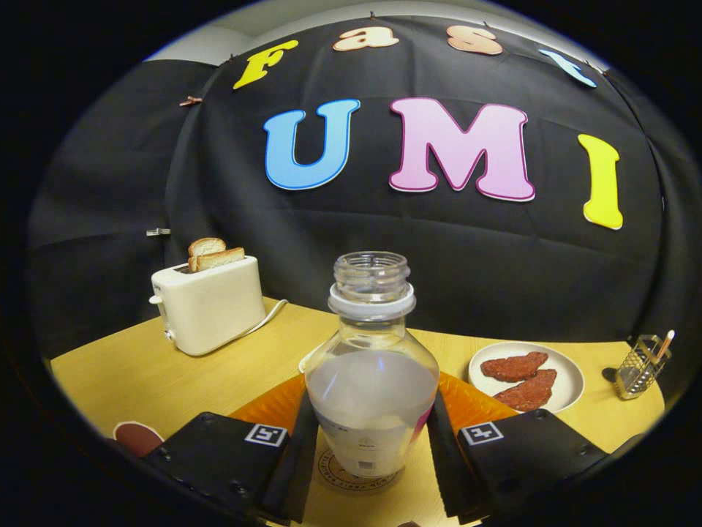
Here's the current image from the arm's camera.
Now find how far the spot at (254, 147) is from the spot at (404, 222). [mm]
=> Just about 545mm.
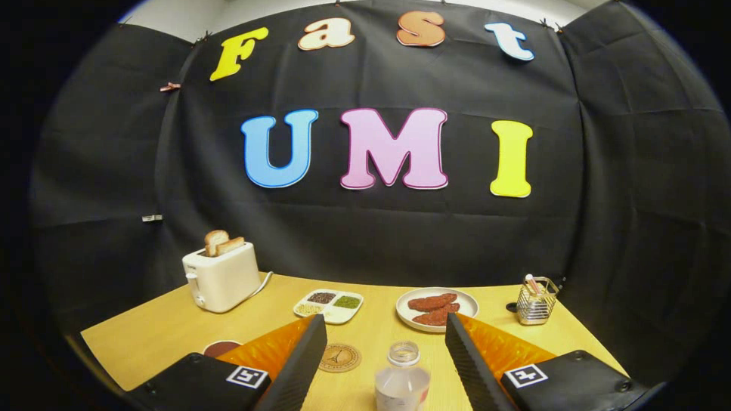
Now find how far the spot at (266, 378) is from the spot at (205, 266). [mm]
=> Just about 530mm.
